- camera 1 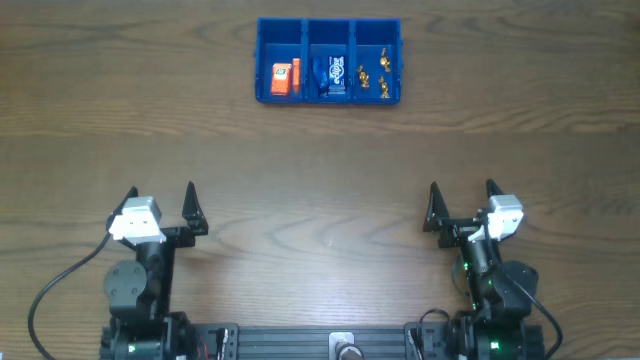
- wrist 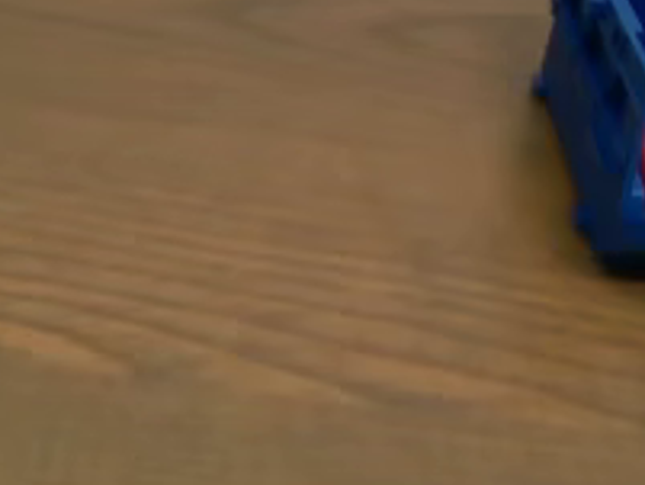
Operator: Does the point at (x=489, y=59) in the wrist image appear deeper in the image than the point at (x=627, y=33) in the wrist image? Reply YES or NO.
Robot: YES.
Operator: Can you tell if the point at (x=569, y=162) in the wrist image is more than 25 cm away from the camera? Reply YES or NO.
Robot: YES.
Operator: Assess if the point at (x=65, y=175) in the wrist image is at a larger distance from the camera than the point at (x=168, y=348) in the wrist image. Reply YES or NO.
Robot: YES.
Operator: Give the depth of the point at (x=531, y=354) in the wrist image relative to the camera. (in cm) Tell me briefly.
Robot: Depth: 35.9 cm.
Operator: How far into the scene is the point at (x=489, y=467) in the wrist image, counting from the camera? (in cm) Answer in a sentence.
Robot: That's 32.0 cm.
